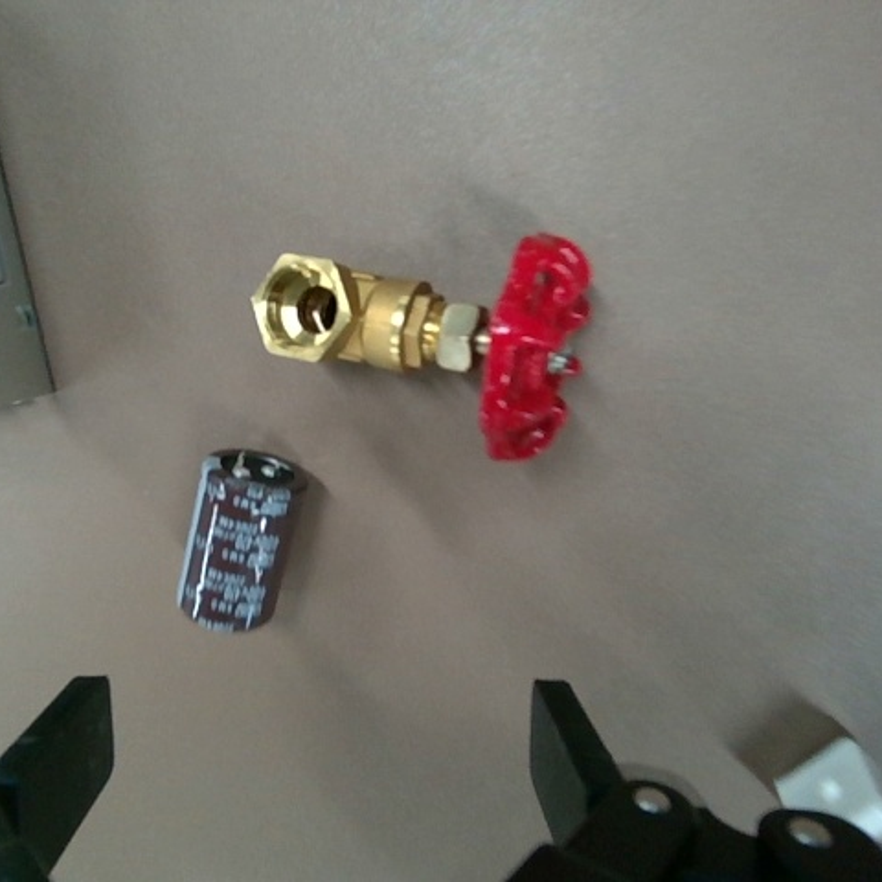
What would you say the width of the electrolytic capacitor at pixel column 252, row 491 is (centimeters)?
~2.8 centimeters
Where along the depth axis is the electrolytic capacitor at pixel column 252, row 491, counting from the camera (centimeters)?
~19.2 centimeters
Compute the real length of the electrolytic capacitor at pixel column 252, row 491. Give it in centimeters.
~5.2 centimeters
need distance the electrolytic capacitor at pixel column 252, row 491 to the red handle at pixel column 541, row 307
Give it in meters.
~0.089 meters
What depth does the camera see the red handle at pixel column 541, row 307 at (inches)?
~5.9 inches
